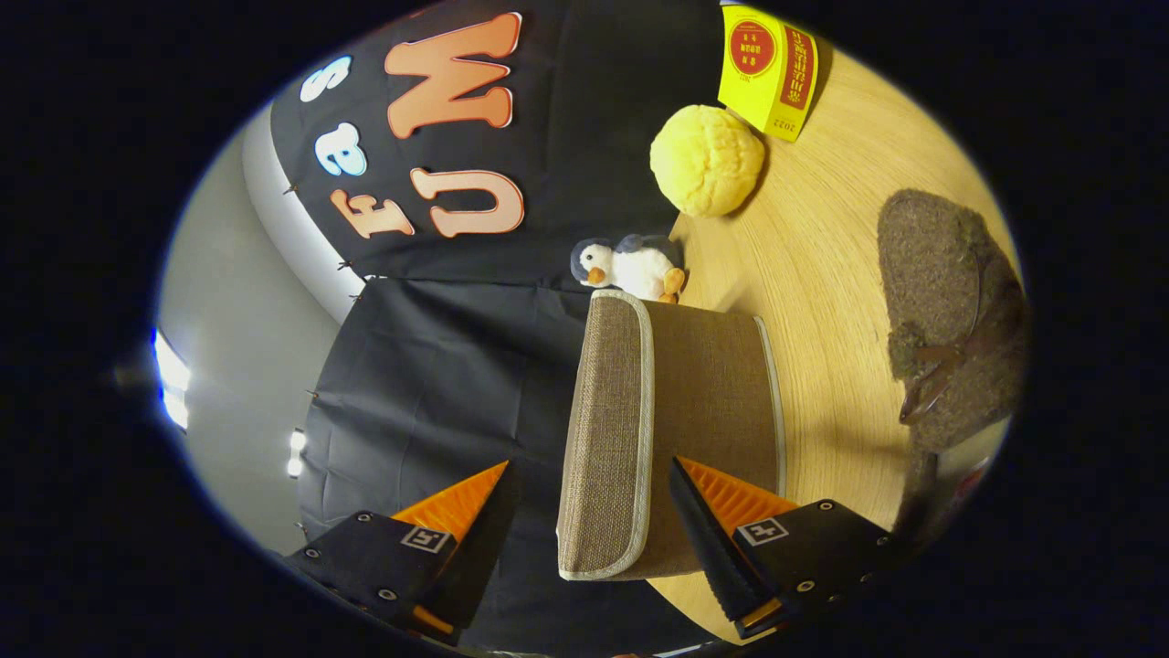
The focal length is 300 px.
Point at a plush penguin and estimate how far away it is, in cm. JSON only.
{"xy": [635, 266], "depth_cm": 50.6}
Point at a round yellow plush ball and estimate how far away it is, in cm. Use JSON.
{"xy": [704, 149], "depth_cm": 23.3}
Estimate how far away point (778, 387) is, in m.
0.223
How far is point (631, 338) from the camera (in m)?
0.212
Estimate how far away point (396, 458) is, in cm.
77.4
